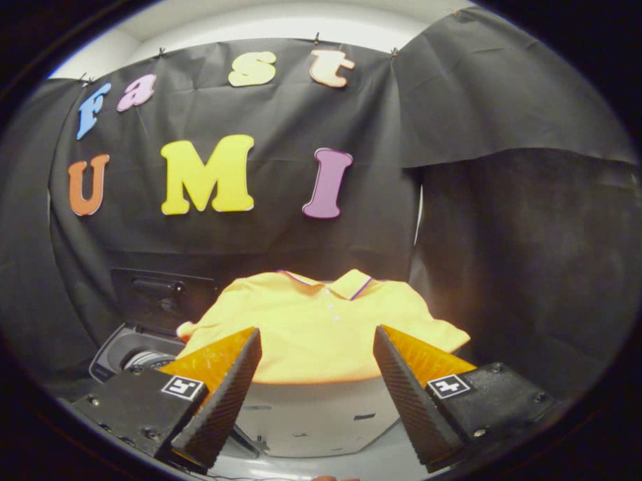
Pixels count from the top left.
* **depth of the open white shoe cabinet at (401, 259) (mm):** Not in frame
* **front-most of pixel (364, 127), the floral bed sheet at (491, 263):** Not in view
* **the yellow polo shirt at (320, 326) z-depth (mm):** 295
